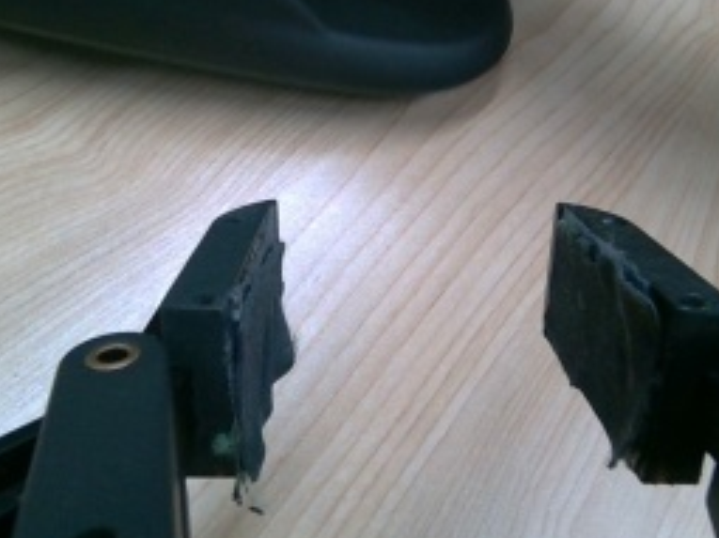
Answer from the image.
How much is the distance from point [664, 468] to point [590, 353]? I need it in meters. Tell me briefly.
Roughly 0.019 meters.
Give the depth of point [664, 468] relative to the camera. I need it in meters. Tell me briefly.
Around 0.080 meters.
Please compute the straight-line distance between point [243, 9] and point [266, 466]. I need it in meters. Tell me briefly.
Roughly 0.120 meters.
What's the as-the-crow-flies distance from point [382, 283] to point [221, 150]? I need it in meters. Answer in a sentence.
I'd say 0.062 meters.
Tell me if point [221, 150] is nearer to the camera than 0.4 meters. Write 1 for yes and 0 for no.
1
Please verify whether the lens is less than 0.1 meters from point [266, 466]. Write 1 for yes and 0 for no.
0
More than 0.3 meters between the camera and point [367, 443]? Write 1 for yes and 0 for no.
0
